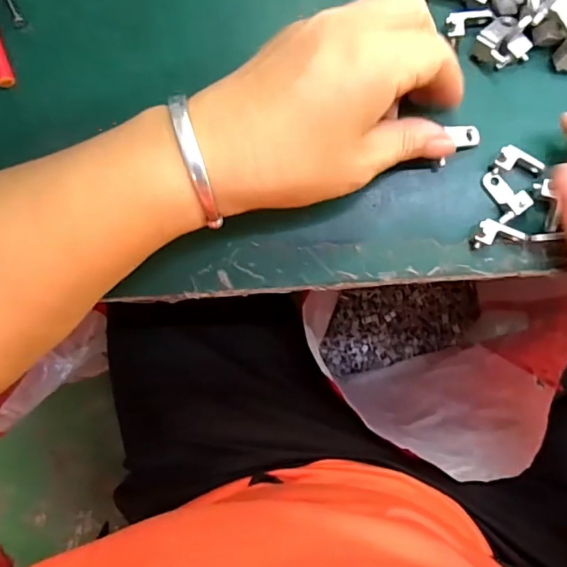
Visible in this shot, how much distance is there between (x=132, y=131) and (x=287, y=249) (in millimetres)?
94

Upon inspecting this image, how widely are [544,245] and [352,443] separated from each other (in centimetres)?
22.7

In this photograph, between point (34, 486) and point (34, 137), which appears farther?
point (34, 486)

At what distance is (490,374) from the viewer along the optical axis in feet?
1.669

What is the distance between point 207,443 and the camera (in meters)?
0.426

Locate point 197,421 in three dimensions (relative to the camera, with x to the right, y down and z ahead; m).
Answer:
(-0.071, 0.112, 0.429)

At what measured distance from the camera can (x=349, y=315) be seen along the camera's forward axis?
77.2 centimetres

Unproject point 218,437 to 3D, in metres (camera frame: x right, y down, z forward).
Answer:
(-0.053, 0.124, 0.426)

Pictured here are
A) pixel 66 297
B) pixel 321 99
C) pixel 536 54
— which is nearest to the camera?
pixel 321 99

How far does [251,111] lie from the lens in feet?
0.581

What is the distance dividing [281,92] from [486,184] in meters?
0.119

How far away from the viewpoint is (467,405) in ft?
1.686

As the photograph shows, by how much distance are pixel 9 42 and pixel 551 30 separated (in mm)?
269

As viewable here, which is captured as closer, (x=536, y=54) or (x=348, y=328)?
(x=536, y=54)

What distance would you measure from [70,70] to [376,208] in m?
0.174

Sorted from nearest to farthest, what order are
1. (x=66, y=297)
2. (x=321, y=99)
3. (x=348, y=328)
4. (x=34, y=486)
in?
1. (x=321, y=99)
2. (x=66, y=297)
3. (x=348, y=328)
4. (x=34, y=486)

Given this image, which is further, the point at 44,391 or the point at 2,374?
the point at 44,391

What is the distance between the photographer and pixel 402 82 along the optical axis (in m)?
0.181

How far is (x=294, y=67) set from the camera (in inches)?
6.86

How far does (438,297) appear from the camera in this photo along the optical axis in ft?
2.552

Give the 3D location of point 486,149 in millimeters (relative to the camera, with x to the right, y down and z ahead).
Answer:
(99, -66, 241)

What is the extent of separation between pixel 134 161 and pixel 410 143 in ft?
0.377

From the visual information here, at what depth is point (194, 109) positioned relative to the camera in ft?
0.595
